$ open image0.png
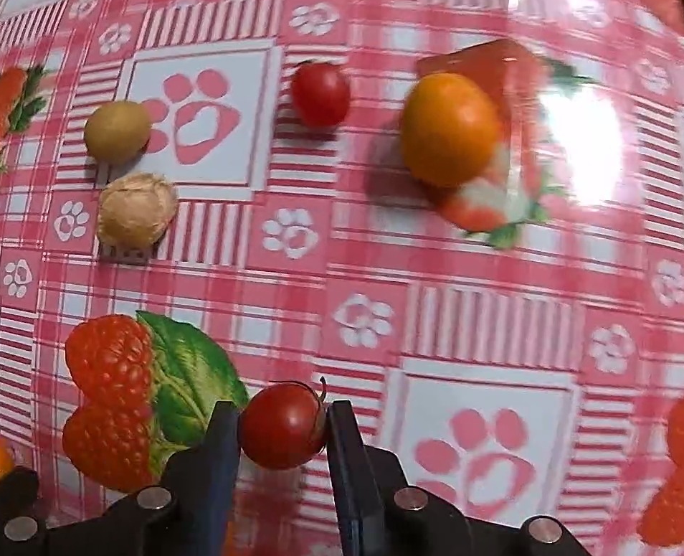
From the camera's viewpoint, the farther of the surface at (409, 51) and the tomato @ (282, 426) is the surface at (409, 51).
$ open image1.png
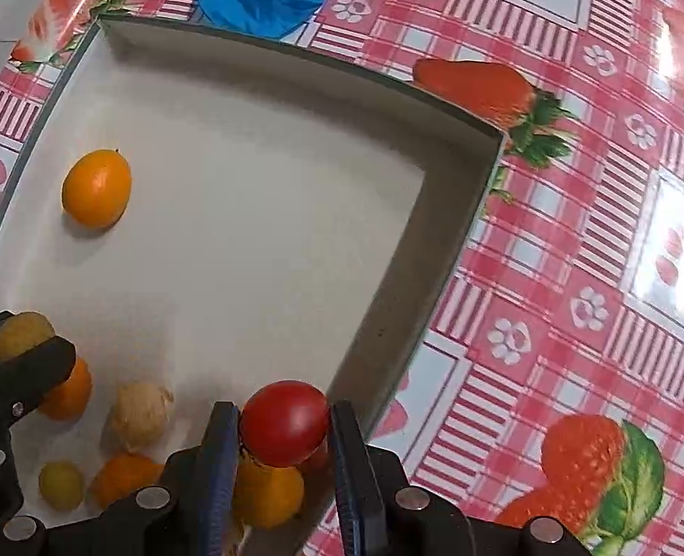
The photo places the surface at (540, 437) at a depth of 16.7 cm.
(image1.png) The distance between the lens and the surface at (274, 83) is 18.9 cm.
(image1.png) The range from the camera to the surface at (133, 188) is 19.8 cm.
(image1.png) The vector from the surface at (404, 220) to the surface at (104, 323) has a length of 14.9 cm.
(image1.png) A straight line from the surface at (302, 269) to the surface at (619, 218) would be 14.5 cm long.
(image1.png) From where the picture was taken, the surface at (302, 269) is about 18.4 cm away.
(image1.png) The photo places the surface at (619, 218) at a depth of 17.0 cm.
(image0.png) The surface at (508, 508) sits 13.9 cm from the camera.
